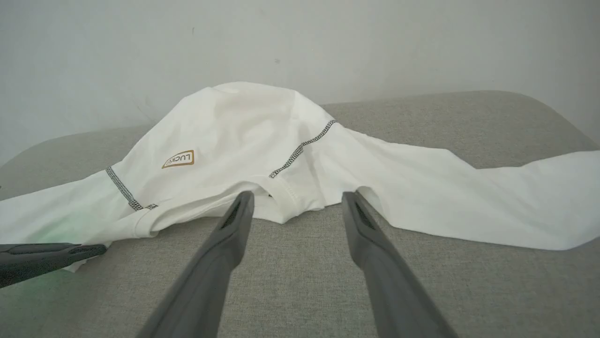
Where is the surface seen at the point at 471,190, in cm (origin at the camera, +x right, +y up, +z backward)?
(16.5, -2.1, -21.7)

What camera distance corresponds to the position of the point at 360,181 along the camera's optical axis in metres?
0.24

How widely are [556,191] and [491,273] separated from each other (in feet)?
0.35

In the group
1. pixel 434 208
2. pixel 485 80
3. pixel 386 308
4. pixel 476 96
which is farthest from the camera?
pixel 485 80

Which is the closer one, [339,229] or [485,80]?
[339,229]

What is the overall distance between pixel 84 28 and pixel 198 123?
0.42 meters

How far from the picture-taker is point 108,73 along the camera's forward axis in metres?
0.55

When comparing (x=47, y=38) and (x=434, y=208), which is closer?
(x=434, y=208)

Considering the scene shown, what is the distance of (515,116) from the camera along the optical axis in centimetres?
31.6

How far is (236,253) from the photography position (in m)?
0.09

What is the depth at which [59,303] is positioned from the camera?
0.659 ft

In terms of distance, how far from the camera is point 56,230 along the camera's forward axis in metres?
0.26

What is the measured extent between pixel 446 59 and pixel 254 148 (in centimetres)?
42.5

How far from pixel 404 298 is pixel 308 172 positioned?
0.19 m

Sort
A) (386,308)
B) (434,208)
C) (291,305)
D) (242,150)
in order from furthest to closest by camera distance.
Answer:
1. (242,150)
2. (434,208)
3. (291,305)
4. (386,308)

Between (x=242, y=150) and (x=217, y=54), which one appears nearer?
(x=242, y=150)

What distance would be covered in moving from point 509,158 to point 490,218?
102mm

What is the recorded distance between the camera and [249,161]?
288 millimetres

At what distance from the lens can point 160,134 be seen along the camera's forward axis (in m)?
0.32

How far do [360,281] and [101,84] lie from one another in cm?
73.7

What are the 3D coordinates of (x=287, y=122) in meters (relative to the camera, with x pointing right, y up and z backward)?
(-0.015, 0.064, -0.326)

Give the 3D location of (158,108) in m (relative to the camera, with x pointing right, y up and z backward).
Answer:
(-0.373, 0.159, -0.609)

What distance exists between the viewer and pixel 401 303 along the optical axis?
60 mm
